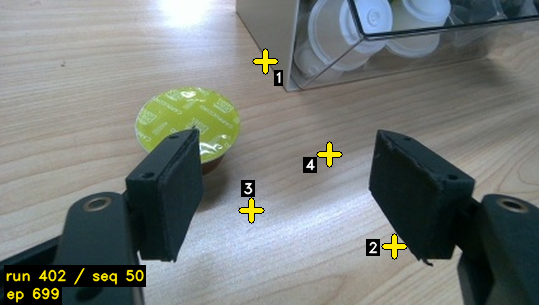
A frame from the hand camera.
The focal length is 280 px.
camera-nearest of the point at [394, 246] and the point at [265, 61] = point at [394, 246]
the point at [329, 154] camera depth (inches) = 7.6
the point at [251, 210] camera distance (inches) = 6.3
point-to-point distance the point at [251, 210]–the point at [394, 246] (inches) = 3.4
